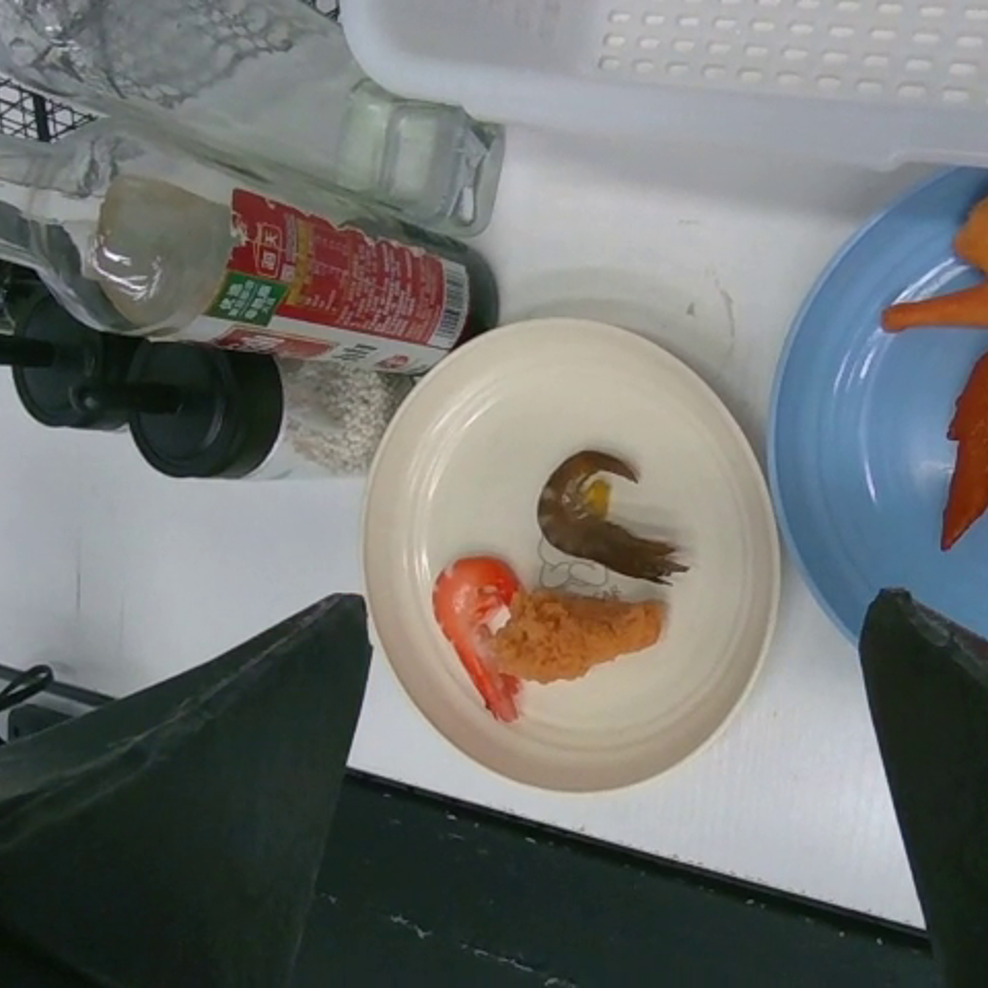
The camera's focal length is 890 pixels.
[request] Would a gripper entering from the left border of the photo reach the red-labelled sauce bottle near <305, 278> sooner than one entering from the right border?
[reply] Yes
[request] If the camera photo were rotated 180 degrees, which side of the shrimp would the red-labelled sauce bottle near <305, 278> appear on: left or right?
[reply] Right
